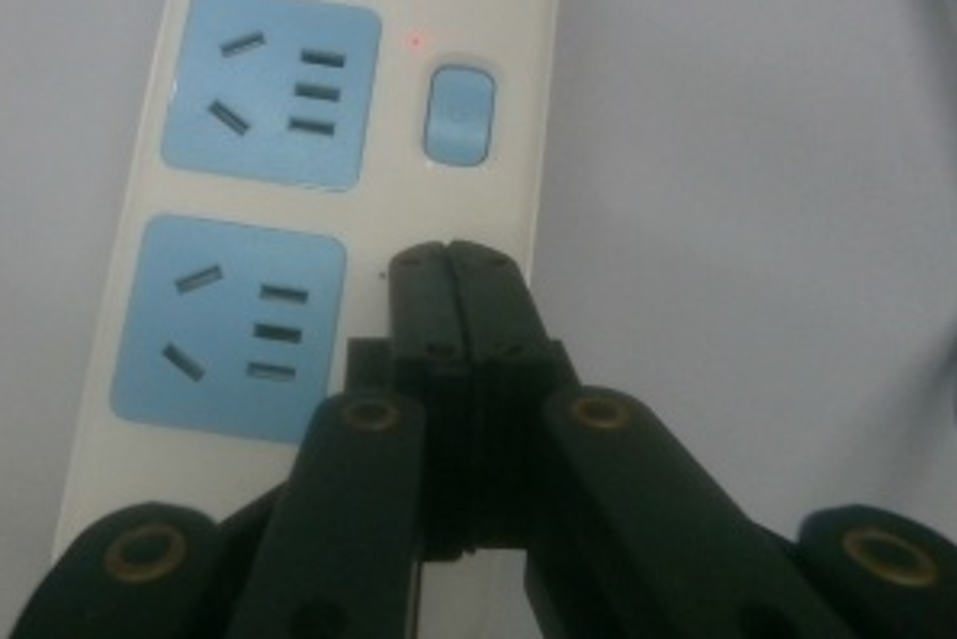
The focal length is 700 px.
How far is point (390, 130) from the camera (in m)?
0.12
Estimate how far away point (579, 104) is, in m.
0.15
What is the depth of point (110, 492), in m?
0.11
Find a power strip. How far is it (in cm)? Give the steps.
Pixel: (345, 123)
Edge pixels: (134, 174), (527, 253)
Size in pixels = √((527 - 134)² + (253 - 174)²) = 401 px
True size ≈ 6.8 cm
Depth = focal length × true size / size in pixels = 700 × 6.8 / 401 = 11.9 cm
